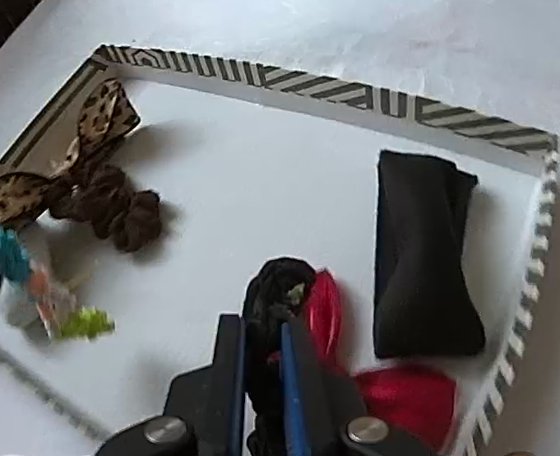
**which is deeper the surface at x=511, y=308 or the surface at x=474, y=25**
the surface at x=474, y=25

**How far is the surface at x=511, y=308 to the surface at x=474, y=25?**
185 millimeters

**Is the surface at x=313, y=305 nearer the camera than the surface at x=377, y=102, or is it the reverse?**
the surface at x=313, y=305

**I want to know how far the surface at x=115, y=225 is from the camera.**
276 millimeters

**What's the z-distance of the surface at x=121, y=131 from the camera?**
327 millimeters

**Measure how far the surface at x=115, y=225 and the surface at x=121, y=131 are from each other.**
83 millimeters

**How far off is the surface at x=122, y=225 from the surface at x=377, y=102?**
162 millimeters

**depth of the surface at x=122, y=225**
278 millimeters

